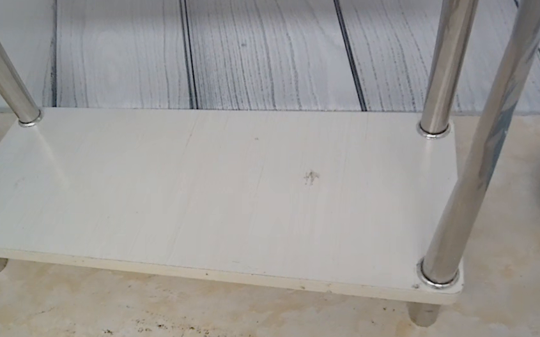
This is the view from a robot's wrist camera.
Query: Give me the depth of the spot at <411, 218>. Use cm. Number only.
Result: 35.7
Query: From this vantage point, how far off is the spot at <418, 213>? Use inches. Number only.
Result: 14.2
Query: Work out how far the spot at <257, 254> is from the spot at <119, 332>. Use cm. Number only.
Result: 16.0
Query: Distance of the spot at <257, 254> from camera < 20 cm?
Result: No.
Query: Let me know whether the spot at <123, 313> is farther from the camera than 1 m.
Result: No.
